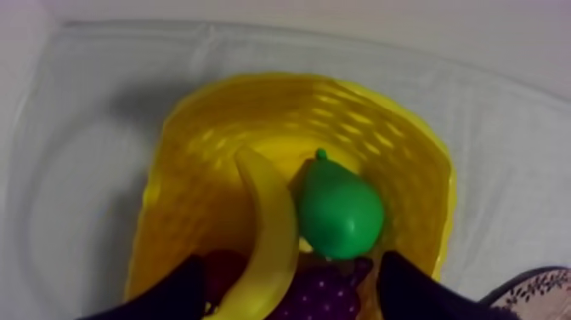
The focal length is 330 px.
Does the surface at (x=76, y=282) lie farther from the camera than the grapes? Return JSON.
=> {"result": true}
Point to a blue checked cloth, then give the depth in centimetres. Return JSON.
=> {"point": null, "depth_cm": null}
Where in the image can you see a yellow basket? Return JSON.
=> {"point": [400, 145]}
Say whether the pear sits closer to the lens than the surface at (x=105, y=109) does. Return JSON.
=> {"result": true}
